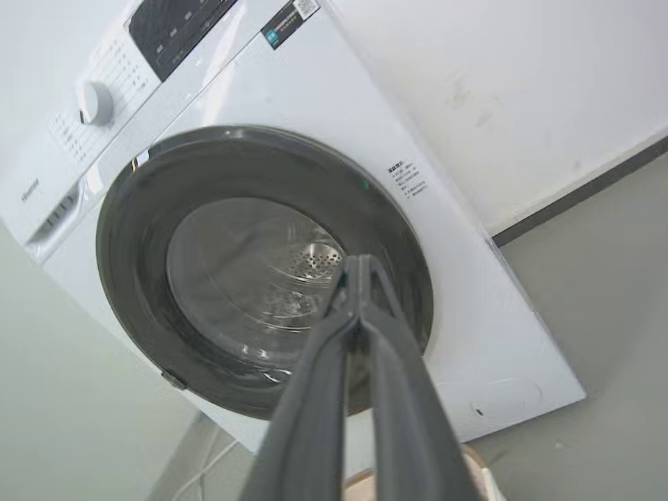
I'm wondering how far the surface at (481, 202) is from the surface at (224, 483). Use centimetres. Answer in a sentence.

The surface at (224, 483) and the surface at (481, 202) sit about 116.8 centimetres from each other.

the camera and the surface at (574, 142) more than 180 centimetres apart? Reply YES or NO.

NO

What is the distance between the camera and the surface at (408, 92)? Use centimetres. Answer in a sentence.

The surface at (408, 92) appears at a camera distance of 89.7 centimetres.

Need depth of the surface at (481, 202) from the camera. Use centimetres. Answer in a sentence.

From the lens, the surface at (481, 202) is about 100.0 centimetres away.

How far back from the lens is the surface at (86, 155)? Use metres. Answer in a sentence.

The depth of the surface at (86, 155) is 0.477 metres.

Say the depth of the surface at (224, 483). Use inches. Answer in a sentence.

The surface at (224, 483) has a depth from the camera of 42.8 inches.

